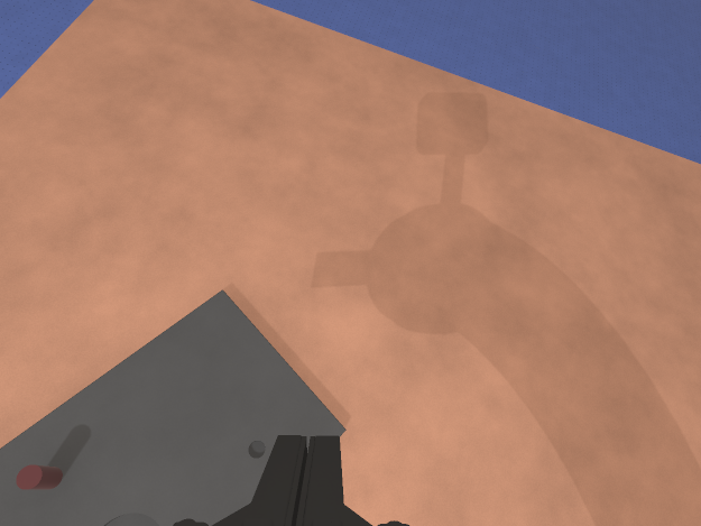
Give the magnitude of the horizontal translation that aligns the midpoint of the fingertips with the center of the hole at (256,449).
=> 1.8 cm.
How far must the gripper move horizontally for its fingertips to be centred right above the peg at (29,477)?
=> 11.9 cm.
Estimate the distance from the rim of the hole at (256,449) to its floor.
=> 0.4 cm.
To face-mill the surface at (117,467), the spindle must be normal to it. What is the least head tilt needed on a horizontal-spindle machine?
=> 90 deg.
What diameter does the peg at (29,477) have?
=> 1.1 cm.
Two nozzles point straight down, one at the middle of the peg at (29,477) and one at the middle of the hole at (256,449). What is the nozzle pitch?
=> 10.5 cm.
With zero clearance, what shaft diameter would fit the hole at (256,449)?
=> 1.0 cm.
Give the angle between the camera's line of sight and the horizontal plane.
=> 62 deg.
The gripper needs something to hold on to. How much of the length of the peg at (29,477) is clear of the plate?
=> 2.6 cm.
